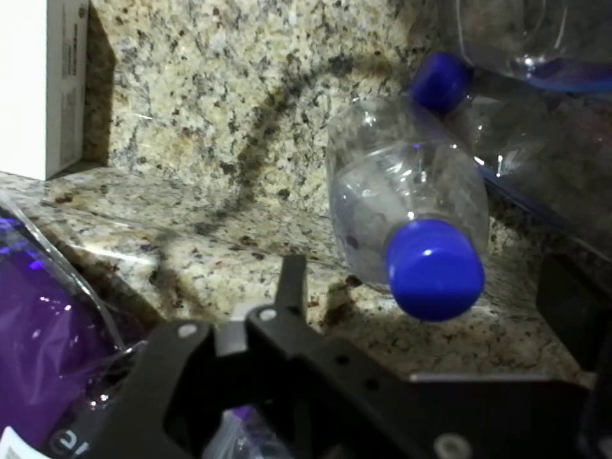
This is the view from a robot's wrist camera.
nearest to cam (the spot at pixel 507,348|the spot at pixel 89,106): The spot at pixel 507,348.
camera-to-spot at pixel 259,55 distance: 11 inches.
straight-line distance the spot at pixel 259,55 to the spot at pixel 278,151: 2 inches.
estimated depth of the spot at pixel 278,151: 12 inches.
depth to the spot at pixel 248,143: 12 inches.
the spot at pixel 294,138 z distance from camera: 12 inches.
